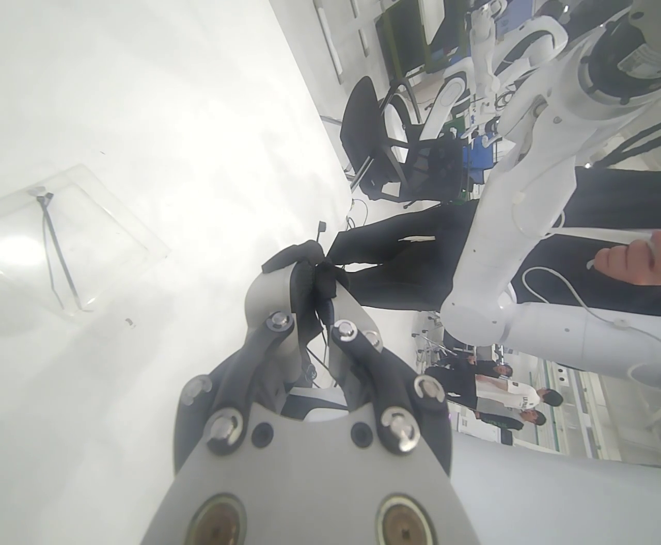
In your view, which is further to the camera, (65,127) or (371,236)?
(371,236)

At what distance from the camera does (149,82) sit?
258 mm

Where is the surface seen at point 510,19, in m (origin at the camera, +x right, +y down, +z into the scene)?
(2.976, -3.872, 3.543)

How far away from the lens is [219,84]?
0.33m

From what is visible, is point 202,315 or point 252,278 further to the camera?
point 252,278

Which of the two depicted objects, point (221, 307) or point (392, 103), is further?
point (392, 103)

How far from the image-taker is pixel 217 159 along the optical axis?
0.32m

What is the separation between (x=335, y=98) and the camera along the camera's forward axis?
5.873 ft

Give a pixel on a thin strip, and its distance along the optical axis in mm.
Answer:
(323,309), 113 mm

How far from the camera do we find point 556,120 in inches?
8.87

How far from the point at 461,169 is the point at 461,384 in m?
3.14

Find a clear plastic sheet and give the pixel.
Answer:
[119,222]

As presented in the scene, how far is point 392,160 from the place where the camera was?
1.04 meters

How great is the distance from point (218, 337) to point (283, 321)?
0.858ft

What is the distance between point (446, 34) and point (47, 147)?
3442 millimetres

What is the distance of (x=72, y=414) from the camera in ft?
0.67

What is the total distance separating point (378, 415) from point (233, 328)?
30.8cm

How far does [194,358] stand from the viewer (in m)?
0.29

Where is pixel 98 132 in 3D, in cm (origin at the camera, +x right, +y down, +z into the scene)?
(-21.3, -13.4, 22.3)
